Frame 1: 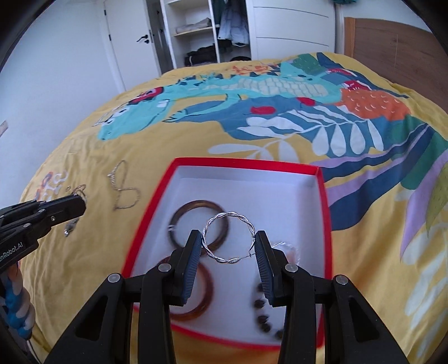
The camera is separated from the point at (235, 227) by 204 mm.
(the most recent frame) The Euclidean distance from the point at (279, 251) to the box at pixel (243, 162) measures 149 mm.
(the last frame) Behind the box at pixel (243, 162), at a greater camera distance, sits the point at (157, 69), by 1156 mm.
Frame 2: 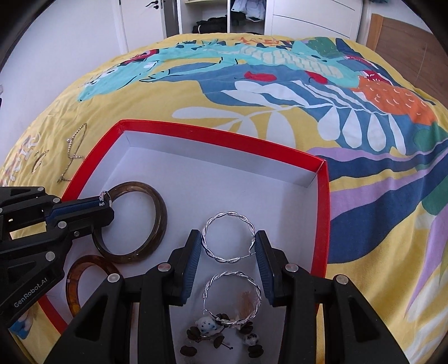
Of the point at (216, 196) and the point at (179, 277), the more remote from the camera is the point at (216, 196).
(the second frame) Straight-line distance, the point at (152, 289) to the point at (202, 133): 118 mm.
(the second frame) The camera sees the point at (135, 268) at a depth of 110 mm.
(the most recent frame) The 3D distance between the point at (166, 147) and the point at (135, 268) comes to 115 mm.
